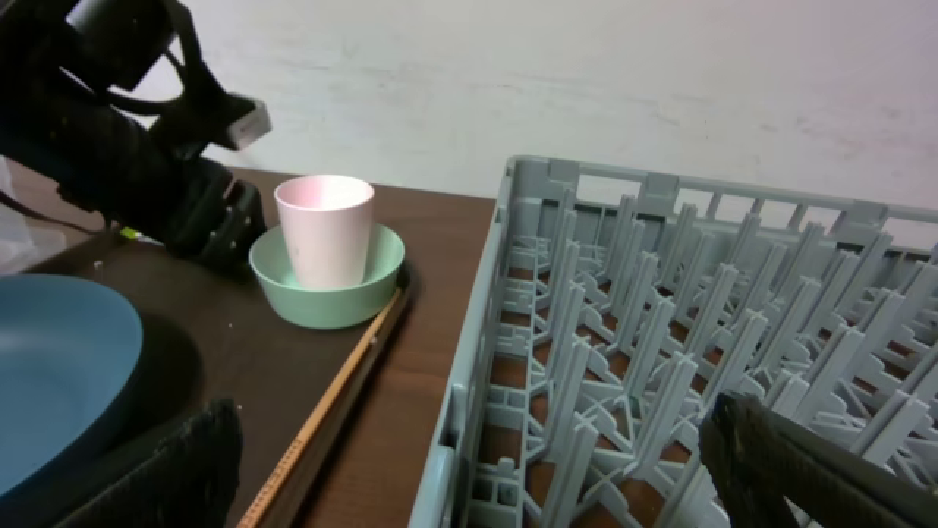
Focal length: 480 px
Where is the large dark blue bowl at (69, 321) left-right relative to the gripper fingers, and how far? left by 10.5 inches
What's the approach-axis offset to the large dark blue bowl from the fingertips? 7.7 inches
